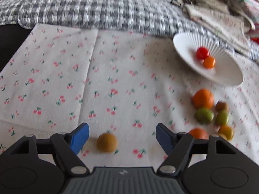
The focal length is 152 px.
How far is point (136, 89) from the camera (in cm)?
27.5
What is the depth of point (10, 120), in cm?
18.7
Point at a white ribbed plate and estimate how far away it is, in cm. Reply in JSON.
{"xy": [224, 73], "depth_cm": 34.0}
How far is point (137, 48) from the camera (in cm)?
35.7
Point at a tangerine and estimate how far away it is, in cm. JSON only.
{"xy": [203, 98], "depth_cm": 24.8}
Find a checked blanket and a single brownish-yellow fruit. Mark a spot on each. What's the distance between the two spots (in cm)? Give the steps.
Checked blanket: at (105, 4), depth ≈ 39.3 cm
Single brownish-yellow fruit: at (107, 142), depth ≈ 17.7 cm
Offset in the image plane ≈ 31.7 cm
Depth offset = 39.3 − 17.7 = 21.6 cm
Distance = √(offset in the image plane² + depth offset²) = √(31.7² + 21.6²) = 38.4 cm
